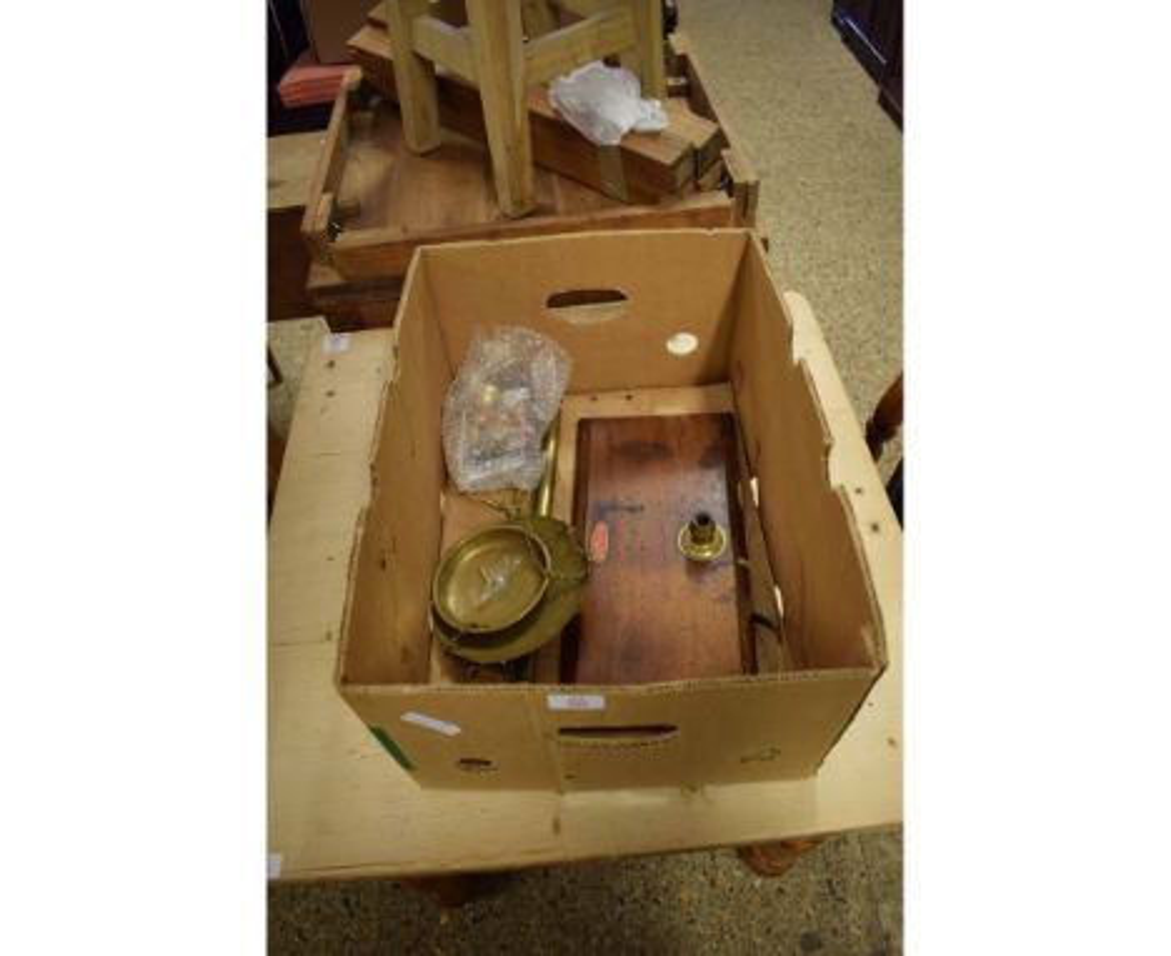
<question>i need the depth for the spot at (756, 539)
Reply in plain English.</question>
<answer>About 33.1 inches from the camera.</answer>
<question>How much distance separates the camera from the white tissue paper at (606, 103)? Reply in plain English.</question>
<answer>It's roughly 37.5 inches from the lens.</answer>
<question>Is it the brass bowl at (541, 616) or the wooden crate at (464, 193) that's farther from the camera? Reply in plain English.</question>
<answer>My answer is the wooden crate.</answer>
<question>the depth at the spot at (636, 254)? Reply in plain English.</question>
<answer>34.4 inches, roughly.</answer>
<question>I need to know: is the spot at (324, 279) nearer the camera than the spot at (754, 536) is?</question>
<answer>No.</answer>
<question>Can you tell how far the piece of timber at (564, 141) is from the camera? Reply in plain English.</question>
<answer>Roughly 38.8 inches.</answer>
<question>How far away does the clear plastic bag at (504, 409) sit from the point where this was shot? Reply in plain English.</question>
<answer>About 36.4 inches.</answer>
